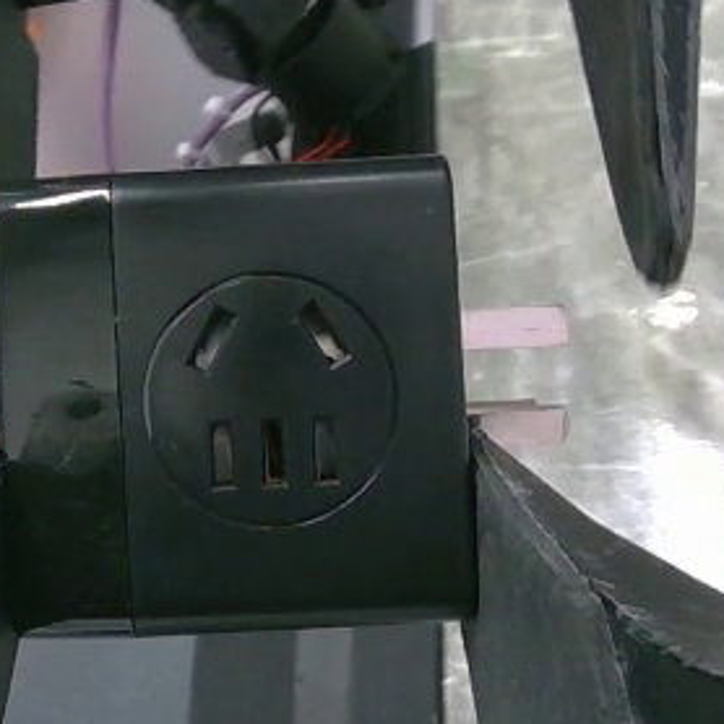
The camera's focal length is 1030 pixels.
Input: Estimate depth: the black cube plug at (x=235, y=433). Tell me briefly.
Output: The black cube plug at (x=235, y=433) lies at roughly 126mm from the camera.
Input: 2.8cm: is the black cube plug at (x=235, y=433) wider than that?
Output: Yep.
